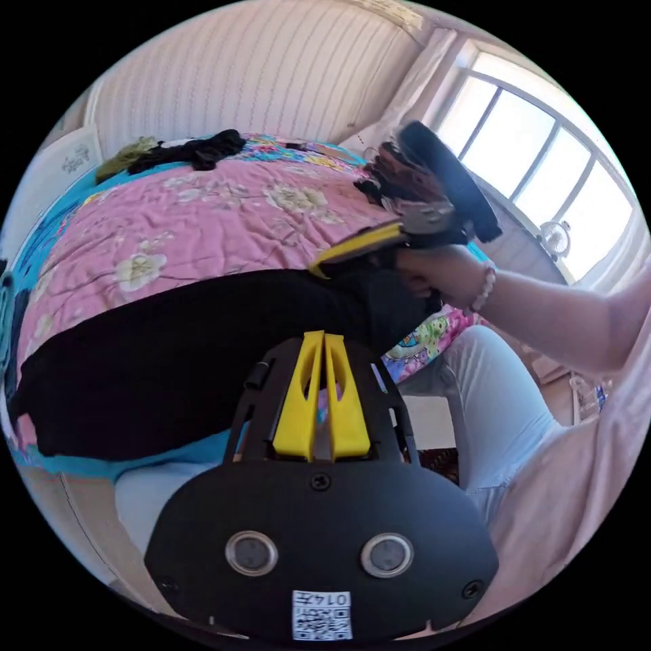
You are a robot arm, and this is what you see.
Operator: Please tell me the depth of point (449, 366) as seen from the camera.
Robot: ~401 millimeters
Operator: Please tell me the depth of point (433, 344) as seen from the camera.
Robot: ~383 millimeters
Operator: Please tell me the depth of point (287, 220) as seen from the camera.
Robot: ~355 millimeters
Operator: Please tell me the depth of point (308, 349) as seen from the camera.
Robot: ~106 millimeters
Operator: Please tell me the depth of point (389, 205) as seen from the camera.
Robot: ~562 millimeters
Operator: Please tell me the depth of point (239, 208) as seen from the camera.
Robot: ~342 millimeters
